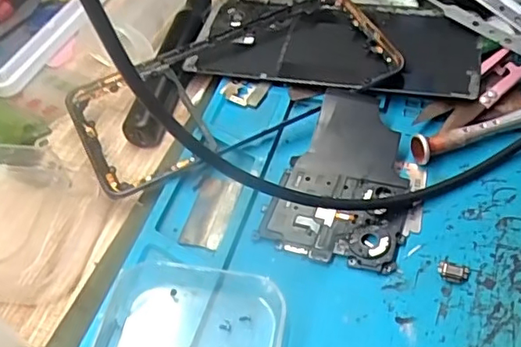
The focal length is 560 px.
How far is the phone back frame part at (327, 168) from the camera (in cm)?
25.5
